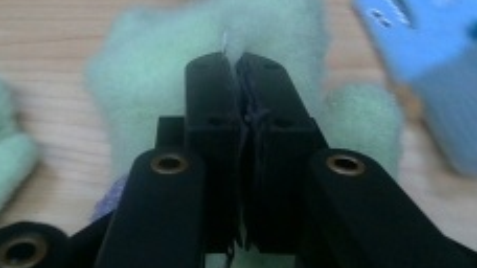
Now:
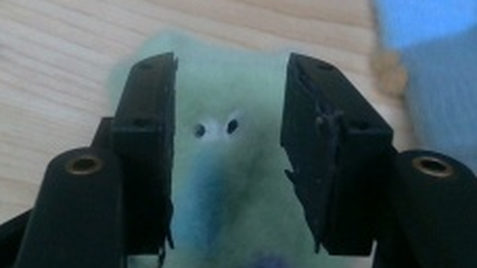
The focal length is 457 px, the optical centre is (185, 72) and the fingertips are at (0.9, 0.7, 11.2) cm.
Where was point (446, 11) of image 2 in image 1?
[439, 39]
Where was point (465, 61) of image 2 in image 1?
[466, 79]
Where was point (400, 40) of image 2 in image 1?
[407, 73]
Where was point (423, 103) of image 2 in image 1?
[442, 123]
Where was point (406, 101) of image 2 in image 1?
[428, 124]
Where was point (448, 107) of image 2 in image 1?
[464, 122]
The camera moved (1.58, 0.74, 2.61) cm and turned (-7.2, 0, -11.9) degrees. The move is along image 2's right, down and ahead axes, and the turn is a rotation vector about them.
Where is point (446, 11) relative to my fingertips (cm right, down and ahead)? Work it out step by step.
In image 1: (439, 39)
Lens distortion: small
Corrected for the turn = (439, 39) rotated by (7.2, 0, 11.9) degrees = (449, 35)
Disparity in y = 35 - 11 = 24 px
Pixels from centre = 35 - 72 = -37 px
Depth = (focal length * move down - pixels from centre * move ahead) / disparity = (457 * 0.74 - (-37) * 2.61) / 24 = (338.18 - (-96.57)) / 24 = 434.75 / 24 = 18.1 cm
Right of the camera: about 10.5 cm
Down from the camera: about -2.4 cm
From the fingertips = (right, down, depth) - fingertips = (10.5, -2.4, 18.1) - (0.9, 0.7, 11.2) = (9.6, -3.1, 6.9) cm
Would the fingertips close on that exact spot? no
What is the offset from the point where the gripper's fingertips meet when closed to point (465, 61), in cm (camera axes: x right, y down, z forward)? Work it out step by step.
In image 1: (466, 79)
Lens distortion: small
Corrected for the turn = (466, 79) rotated by (7.2, 0, 11.9) degrees = (464, 80)
Disparity in y = 80 - 61 = 19 px
Pixels from centre = 80 - 72 = 8 px
Depth = (focal length * move down - pixels from centre * move ahead) / disparity = (457 * 0.74 - 8 * 2.61) / 19 = (338.18 - 20.88) / 19 = 317.3 / 19 = 16.7 cm
Right of the camera = (x - centre x) * depth / focal length = (465 - 185) * 16.7 / 457 = 10.2 cm
Down from the camera = (y - centre y) * depth / focal length = (61 - 72) * 16.7 / 457 = -0.4 cm
From the fingertips = (right, down, depth) - fingertips = (10.2, -0.4, 16.7) - (0.9, 0.7, 11.2) = (9.3, -1.1, 5.5) cm
Would the fingertips close on that exact spot? no
